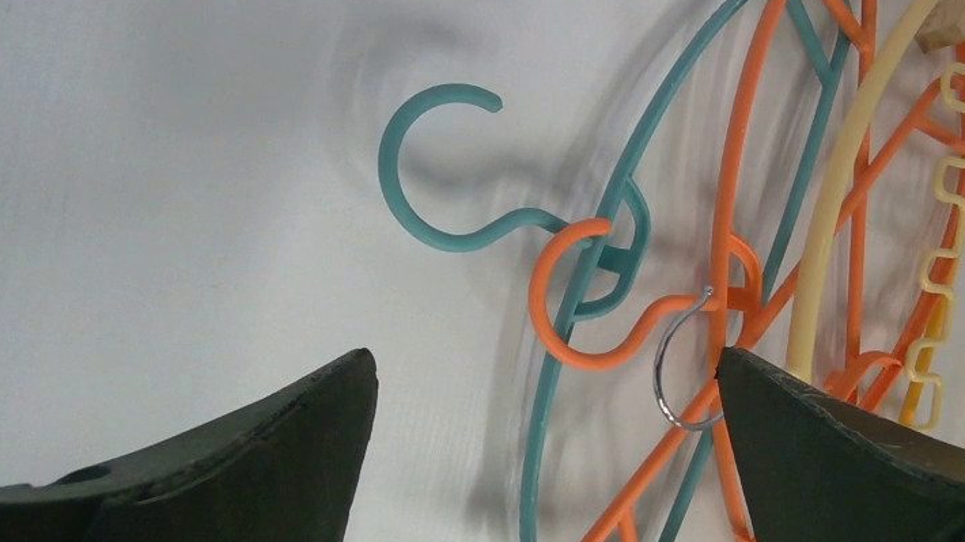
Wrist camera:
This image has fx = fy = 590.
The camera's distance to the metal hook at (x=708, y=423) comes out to 262 mm.
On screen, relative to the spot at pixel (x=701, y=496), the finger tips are higher.
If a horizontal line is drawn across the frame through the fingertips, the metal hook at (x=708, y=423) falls below it.
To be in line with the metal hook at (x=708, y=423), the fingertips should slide 72 mm to the right.
